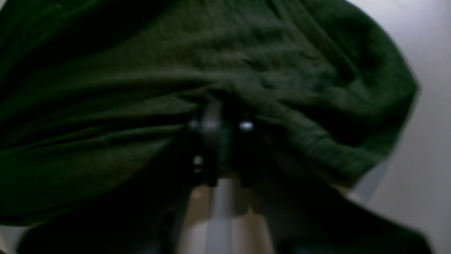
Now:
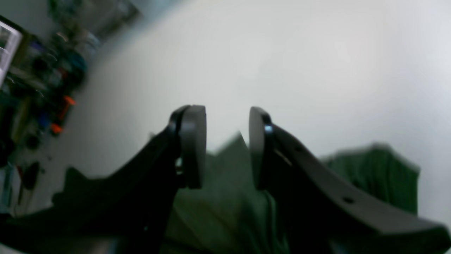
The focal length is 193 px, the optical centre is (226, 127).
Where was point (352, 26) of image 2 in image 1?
out of view
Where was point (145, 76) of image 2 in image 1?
out of view
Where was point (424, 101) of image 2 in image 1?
out of view
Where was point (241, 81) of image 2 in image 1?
out of view
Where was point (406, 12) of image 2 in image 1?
out of view
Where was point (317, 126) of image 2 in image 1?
out of view
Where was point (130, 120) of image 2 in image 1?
out of view
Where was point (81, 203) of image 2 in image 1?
on the gripper
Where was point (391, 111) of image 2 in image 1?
out of view
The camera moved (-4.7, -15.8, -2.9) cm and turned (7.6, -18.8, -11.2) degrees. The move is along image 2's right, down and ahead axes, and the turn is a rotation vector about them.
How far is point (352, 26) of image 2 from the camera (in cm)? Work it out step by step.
Match in image 1: out of view, so can't triangulate
Estimated depth ~ 20.5 cm
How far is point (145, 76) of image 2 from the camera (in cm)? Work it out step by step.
Match in image 1: out of view, so can't triangulate
Estimated depth ~ 42.6 cm
